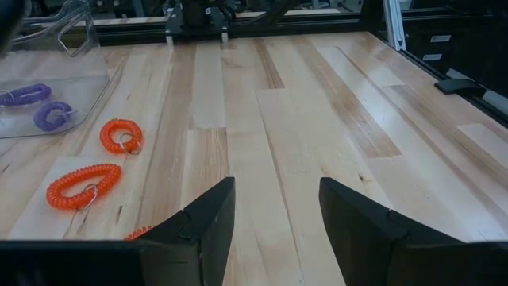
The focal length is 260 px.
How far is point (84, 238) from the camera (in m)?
0.196
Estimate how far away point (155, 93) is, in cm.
36.0
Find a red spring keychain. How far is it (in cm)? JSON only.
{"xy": [129, 147], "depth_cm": 26.8}
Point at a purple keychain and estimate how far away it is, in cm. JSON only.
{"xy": [48, 126], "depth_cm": 29.4}
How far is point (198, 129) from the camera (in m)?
0.296
